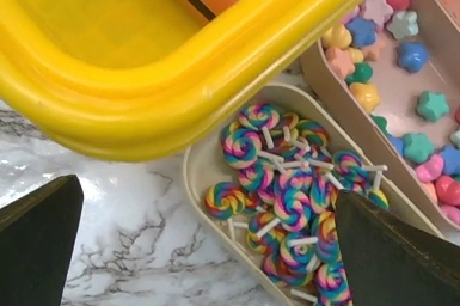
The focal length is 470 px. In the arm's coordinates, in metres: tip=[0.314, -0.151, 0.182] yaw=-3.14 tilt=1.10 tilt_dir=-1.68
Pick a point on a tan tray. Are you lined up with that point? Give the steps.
Tan tray: at (204, 167)
Where the gripper would land, going straight down: (161, 225)
Offset right in the image ≈ 0.028 m
Offset up in the image ≈ 0.038 m
Image right, in the arm's axes = (cos(yaw), sin(yaw)) = (cos(-3.14), sin(-3.14)) = (-1.000, -0.002)
Image up, in the arm's axes = (-sin(yaw), cos(yaw)) = (0.002, -1.000)
Move = offset right × image right + offset up × image up = 0.028 × (-1.000, -0.002) + 0.038 × (0.002, -1.000) = (-0.028, -0.038) m
Goal = tip + move = (0.314, -0.151) + (-0.028, -0.038) = (0.286, -0.189) m
Distance to move = √((-0.028)² + (-0.038)²) = 0.047 m
Lined up (within 0.02 m)? 0.047 ≥ 0.02, so no
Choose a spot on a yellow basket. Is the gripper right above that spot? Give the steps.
Yellow basket: at (65, 22)
Where the gripper would land, going straight down: (161, 225)
Offset right in the image ≈ -0.069 m
Offset up in the image ≈ 0.132 m
Image right, in the arm's axes = (cos(yaw), sin(yaw)) = (cos(-3.14), sin(-3.14)) = (-1.000, -0.002)
Image up, in the arm's axes = (-sin(yaw), cos(yaw)) = (0.002, -1.000)
Move = offset right × image right + offset up × image up = -0.069 × (-1.000, -0.002) + 0.132 × (0.002, -1.000) = (0.069, -0.132) m
Goal = tip + move = (0.314, -0.151) + (0.069, -0.132) = (0.383, -0.283) m
Distance to move = √(0.069² + (-0.132)²) = 0.149 m
Lined up (within 0.02 m)? 0.149 ≥ 0.02, so no
